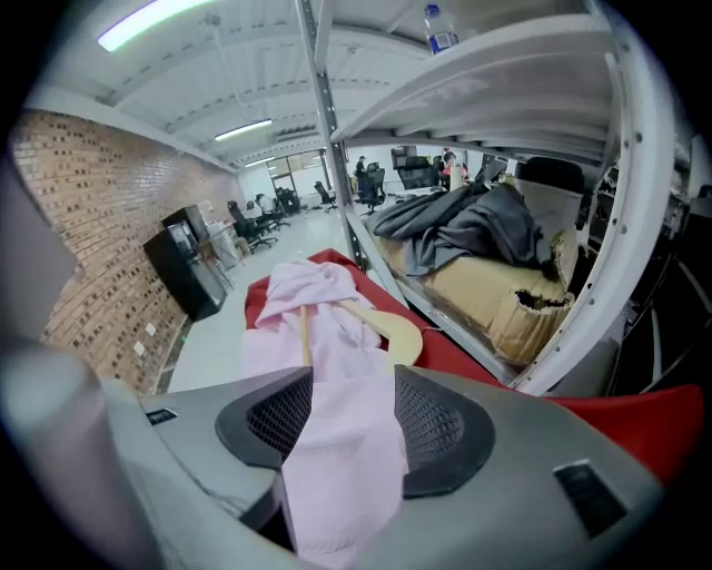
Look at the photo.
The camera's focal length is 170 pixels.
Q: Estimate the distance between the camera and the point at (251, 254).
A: 353 cm
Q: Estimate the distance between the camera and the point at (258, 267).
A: 287 cm
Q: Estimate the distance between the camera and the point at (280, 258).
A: 302 cm
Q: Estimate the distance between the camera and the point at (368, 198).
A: 342 cm
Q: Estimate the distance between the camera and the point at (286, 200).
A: 530 cm
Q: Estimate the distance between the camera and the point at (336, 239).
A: 336 cm
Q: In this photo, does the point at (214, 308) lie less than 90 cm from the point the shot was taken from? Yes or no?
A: No
